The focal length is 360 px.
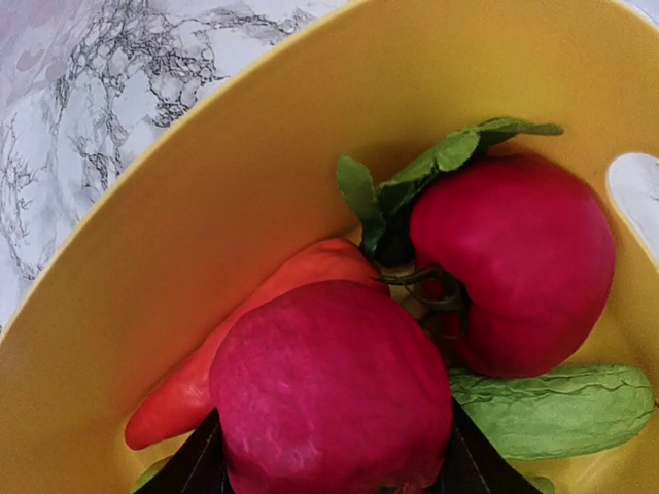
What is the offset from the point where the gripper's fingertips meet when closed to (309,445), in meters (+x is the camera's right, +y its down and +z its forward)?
(-0.003, -0.011, -0.030)

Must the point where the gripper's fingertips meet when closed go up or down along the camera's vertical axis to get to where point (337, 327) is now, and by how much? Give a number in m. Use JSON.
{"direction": "up", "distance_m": 0.033}

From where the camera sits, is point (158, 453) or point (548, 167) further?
point (158, 453)

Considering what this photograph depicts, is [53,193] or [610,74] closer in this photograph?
[610,74]

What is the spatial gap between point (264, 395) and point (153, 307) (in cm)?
5.9

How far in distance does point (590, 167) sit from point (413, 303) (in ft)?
0.266

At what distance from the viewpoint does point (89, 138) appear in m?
0.246

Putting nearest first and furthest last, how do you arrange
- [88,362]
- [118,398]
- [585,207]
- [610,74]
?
[610,74]
[585,207]
[88,362]
[118,398]

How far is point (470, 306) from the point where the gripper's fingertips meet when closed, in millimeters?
57

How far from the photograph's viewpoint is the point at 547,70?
0.075 m

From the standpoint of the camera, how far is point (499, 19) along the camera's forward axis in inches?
2.65

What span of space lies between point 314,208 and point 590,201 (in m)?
0.091

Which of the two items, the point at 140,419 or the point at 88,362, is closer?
the point at 88,362

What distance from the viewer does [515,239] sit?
86 mm

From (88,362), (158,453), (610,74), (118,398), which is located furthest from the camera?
(158,453)

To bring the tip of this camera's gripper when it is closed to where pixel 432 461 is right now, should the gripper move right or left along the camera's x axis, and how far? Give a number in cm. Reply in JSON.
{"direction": "right", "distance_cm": 2.6}

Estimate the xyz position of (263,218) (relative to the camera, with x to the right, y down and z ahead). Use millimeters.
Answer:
(-17, -8, 106)

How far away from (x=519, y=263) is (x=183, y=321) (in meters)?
0.117

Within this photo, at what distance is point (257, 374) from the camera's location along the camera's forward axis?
0.075 metres

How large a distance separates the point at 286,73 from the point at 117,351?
0.369 ft

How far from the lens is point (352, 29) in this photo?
66mm

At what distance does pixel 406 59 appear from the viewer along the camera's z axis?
3.08 inches

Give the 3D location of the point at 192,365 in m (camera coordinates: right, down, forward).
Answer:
(-0.057, 0.054, 0.145)

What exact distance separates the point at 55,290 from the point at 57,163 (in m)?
0.259

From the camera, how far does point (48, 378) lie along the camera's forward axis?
0.320 feet

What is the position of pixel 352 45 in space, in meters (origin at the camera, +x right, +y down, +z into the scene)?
(0.007, -0.043, 0.069)

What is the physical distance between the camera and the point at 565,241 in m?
0.083
